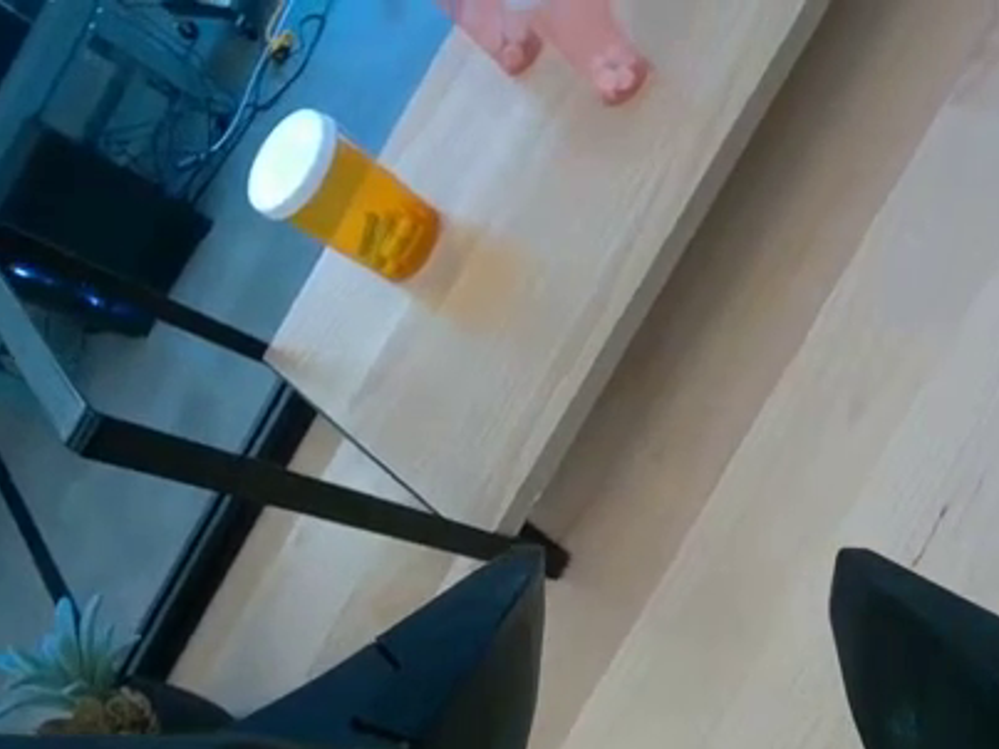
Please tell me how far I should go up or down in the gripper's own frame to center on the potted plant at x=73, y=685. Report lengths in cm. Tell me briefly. The potted plant at x=73, y=685 is 15.5 centimeters down.
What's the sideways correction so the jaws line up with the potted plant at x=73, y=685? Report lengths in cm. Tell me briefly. That's 24.5 centimeters left.
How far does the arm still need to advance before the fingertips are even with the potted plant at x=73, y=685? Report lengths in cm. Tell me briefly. The potted plant at x=73, y=685: 19.0 centimeters.
